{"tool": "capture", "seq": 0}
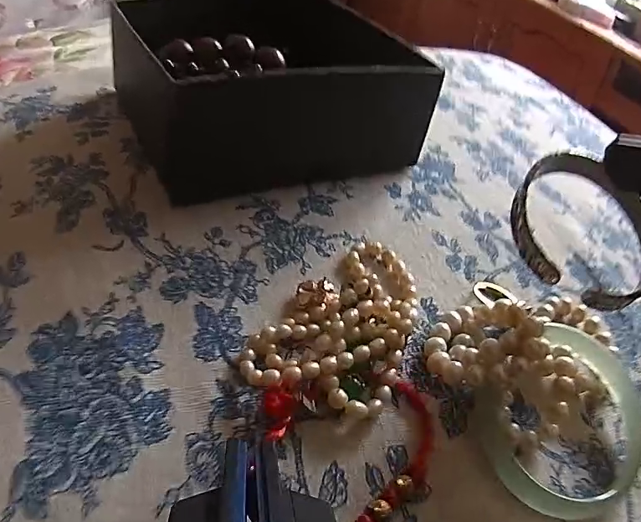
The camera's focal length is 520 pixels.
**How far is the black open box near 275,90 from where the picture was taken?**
0.188 meters.

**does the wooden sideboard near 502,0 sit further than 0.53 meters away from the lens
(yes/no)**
Yes.

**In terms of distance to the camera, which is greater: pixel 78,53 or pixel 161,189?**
Pixel 78,53.

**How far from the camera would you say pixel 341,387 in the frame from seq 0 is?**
0.151 meters.

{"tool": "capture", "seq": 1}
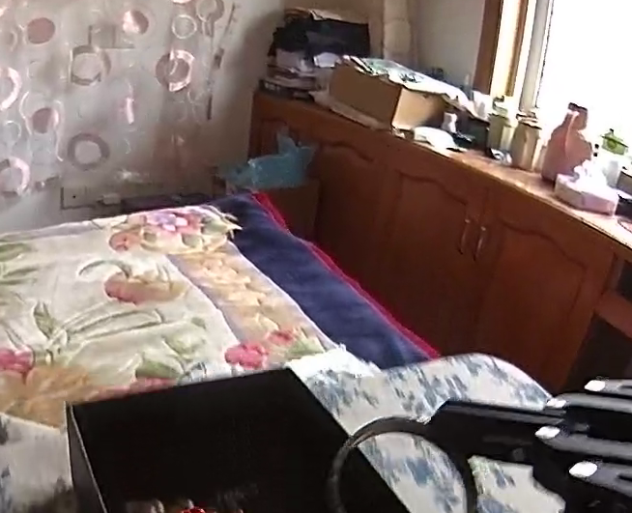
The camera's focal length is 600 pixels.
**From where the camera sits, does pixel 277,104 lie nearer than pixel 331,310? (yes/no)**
No.

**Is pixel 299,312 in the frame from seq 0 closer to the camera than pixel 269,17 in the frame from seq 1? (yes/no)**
Yes.

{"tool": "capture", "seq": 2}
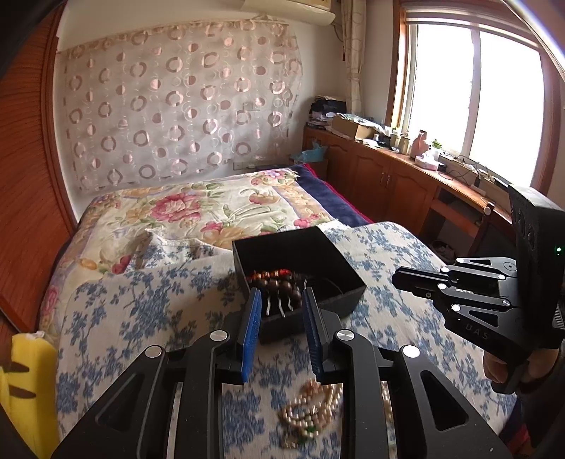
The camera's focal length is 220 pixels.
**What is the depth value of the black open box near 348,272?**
0.260 meters.

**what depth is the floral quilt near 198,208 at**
1.013 meters.

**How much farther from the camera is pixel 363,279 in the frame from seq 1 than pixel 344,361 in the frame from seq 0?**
1.784 meters.

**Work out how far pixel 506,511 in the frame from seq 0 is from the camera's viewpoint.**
0.135 meters.

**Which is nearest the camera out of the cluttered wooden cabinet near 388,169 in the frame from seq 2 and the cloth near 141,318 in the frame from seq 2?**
The cloth.

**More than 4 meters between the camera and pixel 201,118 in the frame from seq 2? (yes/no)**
No.

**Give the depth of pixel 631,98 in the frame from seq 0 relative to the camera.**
1.095 meters.

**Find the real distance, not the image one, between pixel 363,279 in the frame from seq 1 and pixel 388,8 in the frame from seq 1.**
1.021 meters.

